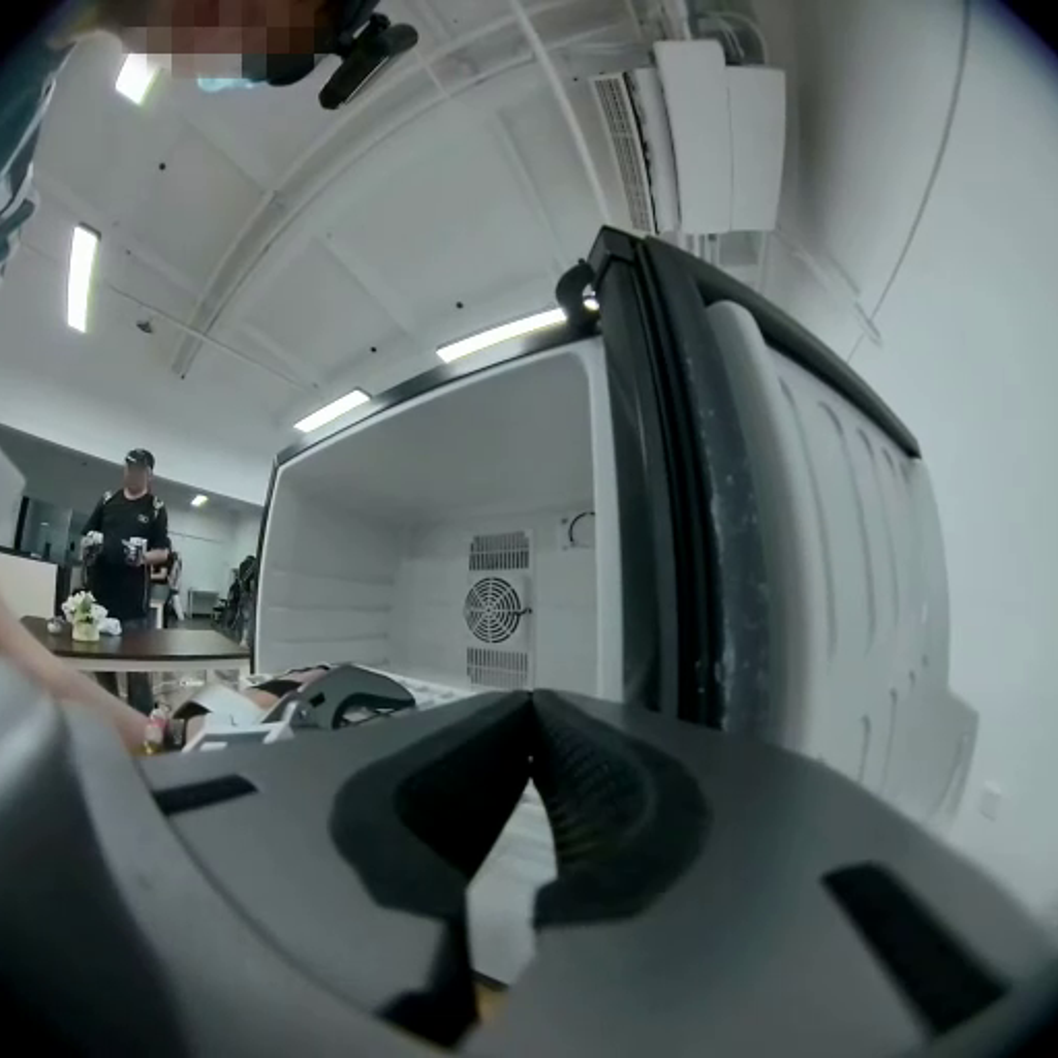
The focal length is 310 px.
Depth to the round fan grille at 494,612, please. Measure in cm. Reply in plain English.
The round fan grille at 494,612 lies at roughly 38.1 cm from the camera.
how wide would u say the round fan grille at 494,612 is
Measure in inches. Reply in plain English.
The width across the round fan grille at 494,612 works out to 3.1 in.
